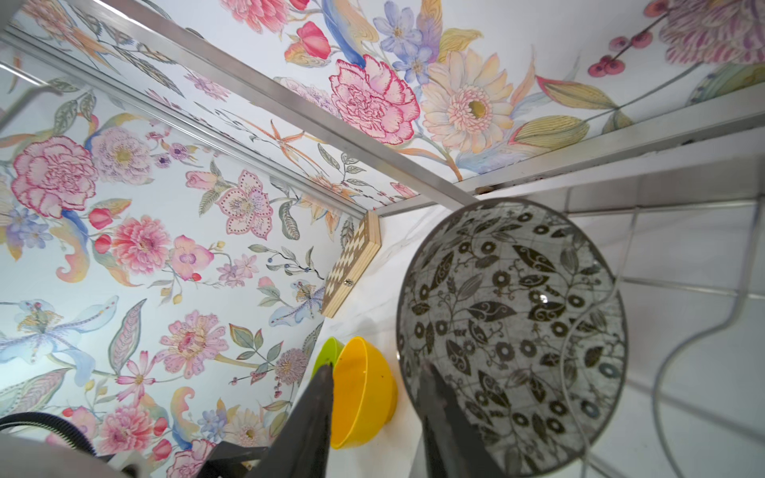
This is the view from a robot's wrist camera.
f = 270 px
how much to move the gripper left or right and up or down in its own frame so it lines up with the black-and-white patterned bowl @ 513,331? 90 mm to the right / 42 mm down
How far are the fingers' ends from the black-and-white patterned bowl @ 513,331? about 116 mm
